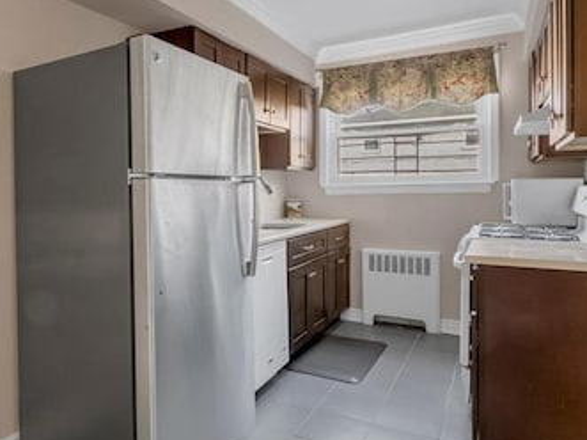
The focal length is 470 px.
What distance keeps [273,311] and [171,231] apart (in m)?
1.40

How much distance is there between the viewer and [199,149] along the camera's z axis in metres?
1.90

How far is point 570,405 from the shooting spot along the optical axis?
2.04 metres

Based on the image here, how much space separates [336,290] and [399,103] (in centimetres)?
171

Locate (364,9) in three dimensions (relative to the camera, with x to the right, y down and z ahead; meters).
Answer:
(0.50, -1.57, 3.48)

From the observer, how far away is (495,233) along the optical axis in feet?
10.1

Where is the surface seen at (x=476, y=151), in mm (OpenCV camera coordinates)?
(1502, -593, 4180)

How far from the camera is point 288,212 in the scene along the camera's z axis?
4656 mm

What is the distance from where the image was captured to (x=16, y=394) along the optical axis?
2025mm

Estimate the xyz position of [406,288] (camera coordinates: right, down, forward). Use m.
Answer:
(0.93, 0.57, 4.24)

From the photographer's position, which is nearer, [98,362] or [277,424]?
[98,362]

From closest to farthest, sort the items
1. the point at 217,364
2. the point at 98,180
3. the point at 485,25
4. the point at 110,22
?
the point at 98,180, the point at 217,364, the point at 110,22, the point at 485,25

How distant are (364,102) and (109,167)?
3.10m

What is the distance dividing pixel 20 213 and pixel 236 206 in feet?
3.23

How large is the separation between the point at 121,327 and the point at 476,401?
154 cm

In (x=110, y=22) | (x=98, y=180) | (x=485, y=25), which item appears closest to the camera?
(x=98, y=180)

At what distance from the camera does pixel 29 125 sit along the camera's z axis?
1.88 metres

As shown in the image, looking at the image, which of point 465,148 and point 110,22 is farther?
point 465,148

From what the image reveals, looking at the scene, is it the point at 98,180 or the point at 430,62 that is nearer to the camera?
the point at 98,180

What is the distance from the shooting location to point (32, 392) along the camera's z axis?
197 centimetres

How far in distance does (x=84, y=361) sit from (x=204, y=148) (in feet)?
3.25

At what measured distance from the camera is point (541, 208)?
3464 mm

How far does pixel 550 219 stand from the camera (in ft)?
11.3
